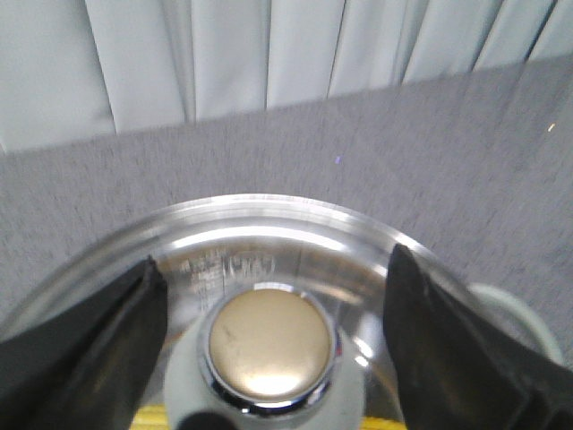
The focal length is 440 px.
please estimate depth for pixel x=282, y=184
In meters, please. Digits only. 0.478
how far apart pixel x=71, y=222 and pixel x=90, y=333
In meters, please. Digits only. 0.378
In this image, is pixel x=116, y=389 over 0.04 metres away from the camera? yep
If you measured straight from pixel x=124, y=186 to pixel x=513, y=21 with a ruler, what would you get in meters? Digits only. 0.604
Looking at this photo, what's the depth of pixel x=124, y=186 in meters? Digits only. 0.455
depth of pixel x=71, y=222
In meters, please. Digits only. 0.415
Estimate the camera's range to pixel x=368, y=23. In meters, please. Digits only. 0.564
